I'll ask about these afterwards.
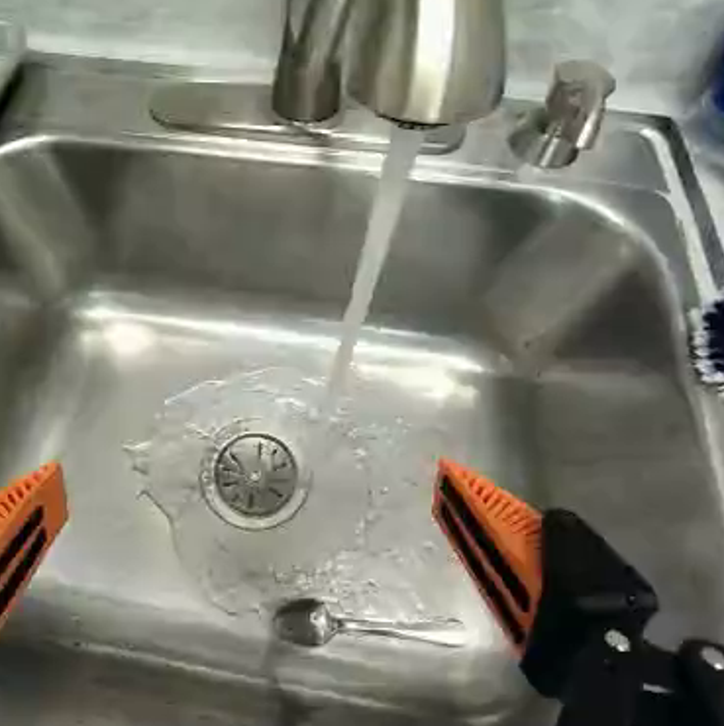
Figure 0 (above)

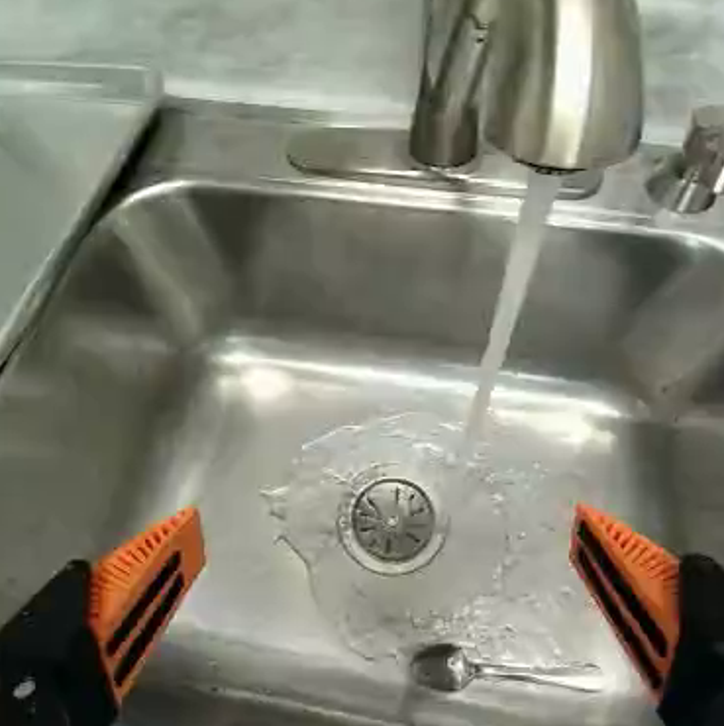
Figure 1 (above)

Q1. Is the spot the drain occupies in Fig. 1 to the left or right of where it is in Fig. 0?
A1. right

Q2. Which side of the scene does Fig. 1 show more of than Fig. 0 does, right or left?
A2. left

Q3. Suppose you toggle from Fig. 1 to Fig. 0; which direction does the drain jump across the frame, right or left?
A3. left

